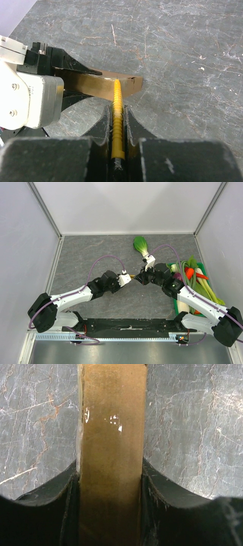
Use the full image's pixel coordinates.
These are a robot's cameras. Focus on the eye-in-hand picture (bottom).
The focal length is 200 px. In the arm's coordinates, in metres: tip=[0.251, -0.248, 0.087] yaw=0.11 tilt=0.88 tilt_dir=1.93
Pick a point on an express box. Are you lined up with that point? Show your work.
Express box: pixel (112, 437)
Spot straight below the gripper: (132, 448)
Gap right in the picture ≈ 0.016 m (measured parallel to the ground, though from here the point appears left of the landing spot)
Gap up in the picture ≈ 0.018 m
Picture right, in the arm's axes = (cos(yaw), sin(yaw)) = (cos(0.11), sin(0.11)) = (0.994, 0.110)
Picture up, in the arm's axes = (-sin(yaw), cos(yaw)) = (-0.110, 0.994)
Move = gap right * picture right + gap up * picture up = 0.016 * (0.994, 0.110) + 0.018 * (-0.110, 0.994) = (0.014, 0.020) m
Goal = tip + move = (0.251, -0.248) + (0.014, 0.020) = (0.265, -0.228) m
Length of the move = sqrt(0.014^2 + 0.020^2) = 0.024 m
Lined up (within 0.02 m)? 0.024 >= 0.02, so no
